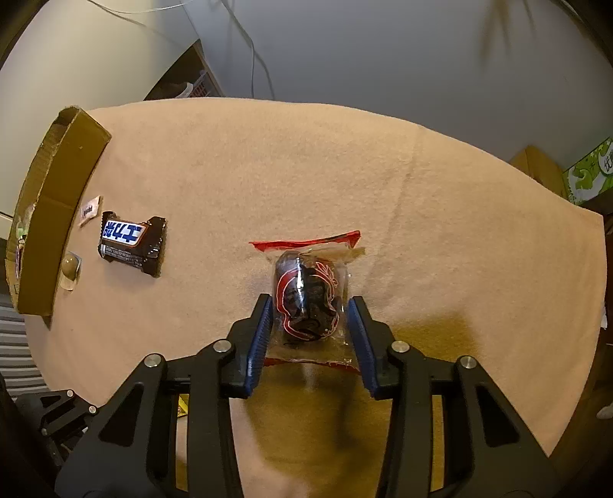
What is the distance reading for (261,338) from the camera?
0.09 metres

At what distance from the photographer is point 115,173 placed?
0.559ft

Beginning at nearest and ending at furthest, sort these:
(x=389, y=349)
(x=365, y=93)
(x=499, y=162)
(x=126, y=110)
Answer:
(x=389, y=349)
(x=499, y=162)
(x=126, y=110)
(x=365, y=93)

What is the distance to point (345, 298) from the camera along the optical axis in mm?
123

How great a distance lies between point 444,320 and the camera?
0.12 meters

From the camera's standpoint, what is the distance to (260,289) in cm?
13.4

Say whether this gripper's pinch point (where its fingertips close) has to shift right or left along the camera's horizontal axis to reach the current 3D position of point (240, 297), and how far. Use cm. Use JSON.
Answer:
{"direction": "left", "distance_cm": 4.1}

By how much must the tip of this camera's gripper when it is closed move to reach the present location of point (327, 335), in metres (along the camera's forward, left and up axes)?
(-0.019, -0.009, -0.009)

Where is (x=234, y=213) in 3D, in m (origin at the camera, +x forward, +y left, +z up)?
(0.145, 0.047, 0.018)

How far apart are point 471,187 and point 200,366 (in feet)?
0.59

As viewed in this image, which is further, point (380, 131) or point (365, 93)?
point (365, 93)

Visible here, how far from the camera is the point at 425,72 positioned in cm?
38.1

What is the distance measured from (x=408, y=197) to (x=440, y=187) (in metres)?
0.03

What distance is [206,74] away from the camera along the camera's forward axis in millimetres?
562

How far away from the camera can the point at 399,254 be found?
0.13 metres

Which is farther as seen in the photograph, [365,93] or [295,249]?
[365,93]

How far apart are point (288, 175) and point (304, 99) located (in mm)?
609

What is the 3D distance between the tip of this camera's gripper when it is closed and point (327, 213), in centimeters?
5.6

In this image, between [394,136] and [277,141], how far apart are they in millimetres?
82

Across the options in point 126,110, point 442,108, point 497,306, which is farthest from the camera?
point 442,108

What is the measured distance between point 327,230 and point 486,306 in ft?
0.37

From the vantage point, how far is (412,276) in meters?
0.12

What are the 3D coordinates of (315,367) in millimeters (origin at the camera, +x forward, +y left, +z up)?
(120, -5, -70)

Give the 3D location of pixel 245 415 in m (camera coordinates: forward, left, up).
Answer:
(0.117, 0.040, -0.110)

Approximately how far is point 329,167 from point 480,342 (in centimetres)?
15.0

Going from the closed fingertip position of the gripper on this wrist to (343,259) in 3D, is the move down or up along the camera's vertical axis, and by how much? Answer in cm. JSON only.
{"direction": "up", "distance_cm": 2.7}

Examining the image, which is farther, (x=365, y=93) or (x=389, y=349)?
(x=365, y=93)
